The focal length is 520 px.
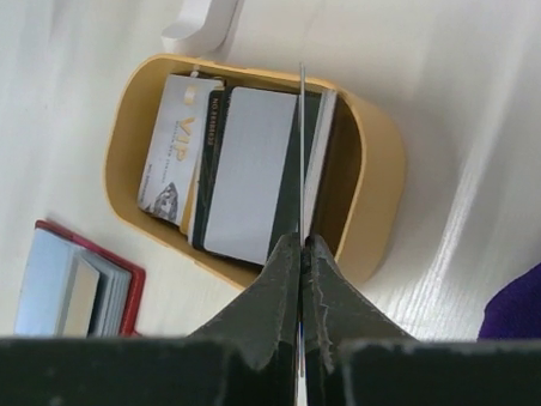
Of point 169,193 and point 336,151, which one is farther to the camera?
point 169,193

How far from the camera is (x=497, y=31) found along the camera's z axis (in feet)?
0.706

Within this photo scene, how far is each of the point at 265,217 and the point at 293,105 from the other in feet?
0.185

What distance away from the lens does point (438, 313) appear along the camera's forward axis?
0.729ft

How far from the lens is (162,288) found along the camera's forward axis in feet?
1.154

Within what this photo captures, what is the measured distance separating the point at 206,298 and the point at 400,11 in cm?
19.9

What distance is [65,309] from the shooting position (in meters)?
0.401

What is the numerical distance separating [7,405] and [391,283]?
21.9 cm

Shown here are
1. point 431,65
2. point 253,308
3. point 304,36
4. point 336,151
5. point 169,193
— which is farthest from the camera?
point 169,193

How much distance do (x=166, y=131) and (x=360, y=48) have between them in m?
0.129

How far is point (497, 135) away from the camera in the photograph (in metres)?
0.212

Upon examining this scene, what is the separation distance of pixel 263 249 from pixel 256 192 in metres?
0.029

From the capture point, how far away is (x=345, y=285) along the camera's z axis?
0.339 feet

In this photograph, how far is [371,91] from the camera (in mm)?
256

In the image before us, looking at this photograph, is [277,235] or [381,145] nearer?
[381,145]

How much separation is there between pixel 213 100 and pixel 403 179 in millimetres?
114

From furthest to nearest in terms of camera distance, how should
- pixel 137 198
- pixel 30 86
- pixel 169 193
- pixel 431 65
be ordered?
1. pixel 30 86
2. pixel 137 198
3. pixel 169 193
4. pixel 431 65

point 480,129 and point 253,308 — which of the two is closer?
point 253,308

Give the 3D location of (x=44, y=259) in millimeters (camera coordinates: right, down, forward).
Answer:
(-185, 46, 441)

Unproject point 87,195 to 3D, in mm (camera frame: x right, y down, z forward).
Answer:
(-146, -6, 428)

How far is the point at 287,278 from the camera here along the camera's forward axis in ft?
0.352

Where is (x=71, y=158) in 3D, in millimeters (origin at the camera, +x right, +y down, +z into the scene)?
(-169, -38, 452)

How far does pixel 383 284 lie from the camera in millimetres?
241
